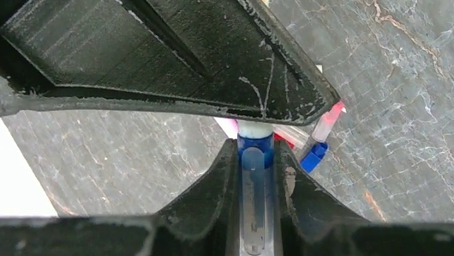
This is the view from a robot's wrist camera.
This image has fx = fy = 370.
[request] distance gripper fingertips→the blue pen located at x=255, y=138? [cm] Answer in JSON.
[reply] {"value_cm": 2.7}
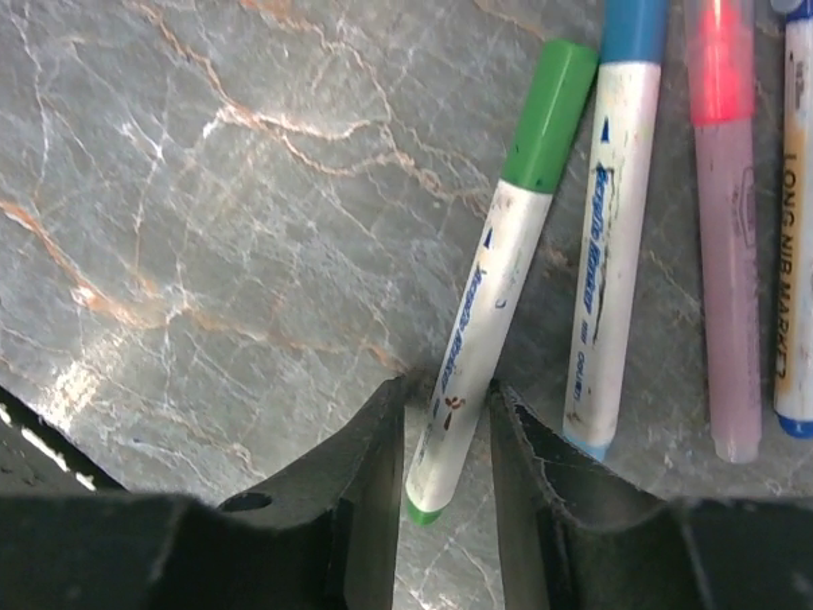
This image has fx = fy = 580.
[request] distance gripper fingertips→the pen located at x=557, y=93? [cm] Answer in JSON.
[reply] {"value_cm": 7.5}
